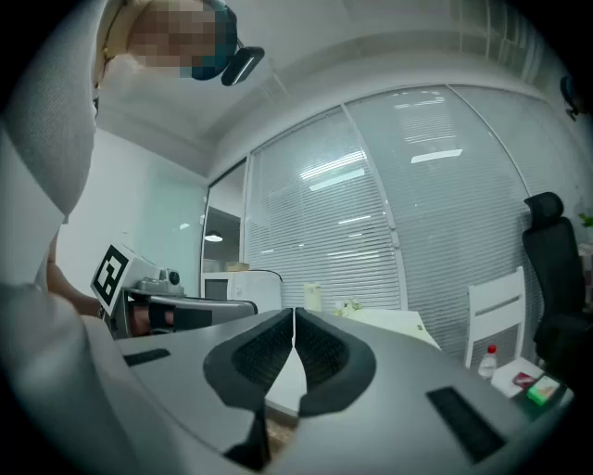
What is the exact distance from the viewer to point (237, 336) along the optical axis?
0.210 feet

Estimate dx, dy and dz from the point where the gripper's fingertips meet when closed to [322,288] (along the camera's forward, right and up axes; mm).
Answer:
(658, 158, -231)

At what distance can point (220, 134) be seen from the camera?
1.852m

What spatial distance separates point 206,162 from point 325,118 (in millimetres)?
1864

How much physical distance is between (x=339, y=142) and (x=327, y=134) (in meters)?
0.153

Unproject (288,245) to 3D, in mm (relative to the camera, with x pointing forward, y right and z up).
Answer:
(934, -52, -43)

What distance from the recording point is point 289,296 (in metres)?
0.852

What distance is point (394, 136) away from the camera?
0.688 m

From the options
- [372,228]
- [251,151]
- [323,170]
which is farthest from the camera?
[251,151]

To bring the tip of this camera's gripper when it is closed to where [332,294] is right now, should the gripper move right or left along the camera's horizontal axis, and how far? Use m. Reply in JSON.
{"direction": "right", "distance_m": 0.205}

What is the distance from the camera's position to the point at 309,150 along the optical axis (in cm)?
101.4

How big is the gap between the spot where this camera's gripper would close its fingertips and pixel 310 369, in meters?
0.053

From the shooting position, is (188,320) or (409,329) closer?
(188,320)

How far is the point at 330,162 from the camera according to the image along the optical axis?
898 mm

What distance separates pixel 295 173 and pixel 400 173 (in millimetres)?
729

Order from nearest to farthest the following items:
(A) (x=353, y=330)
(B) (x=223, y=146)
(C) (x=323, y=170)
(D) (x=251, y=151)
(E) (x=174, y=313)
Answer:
1. (A) (x=353, y=330)
2. (E) (x=174, y=313)
3. (C) (x=323, y=170)
4. (D) (x=251, y=151)
5. (B) (x=223, y=146)

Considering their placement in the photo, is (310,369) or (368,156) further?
(368,156)

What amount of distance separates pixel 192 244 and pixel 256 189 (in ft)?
3.441

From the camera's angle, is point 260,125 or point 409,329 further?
point 260,125

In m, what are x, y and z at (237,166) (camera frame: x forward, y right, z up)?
(1.507, -0.707, 0.873)

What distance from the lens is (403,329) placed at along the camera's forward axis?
0.274 m

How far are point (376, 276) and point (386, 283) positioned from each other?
6.3 centimetres

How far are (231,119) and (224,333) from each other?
268.1 centimetres

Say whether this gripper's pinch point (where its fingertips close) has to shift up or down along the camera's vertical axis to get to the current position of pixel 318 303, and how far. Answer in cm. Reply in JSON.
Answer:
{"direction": "down", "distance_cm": 25.8}

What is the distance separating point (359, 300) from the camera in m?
0.659

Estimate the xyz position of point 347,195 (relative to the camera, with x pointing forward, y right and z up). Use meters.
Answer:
(0.798, 0.311, 0.264)

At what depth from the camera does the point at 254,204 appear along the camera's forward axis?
118.8 centimetres
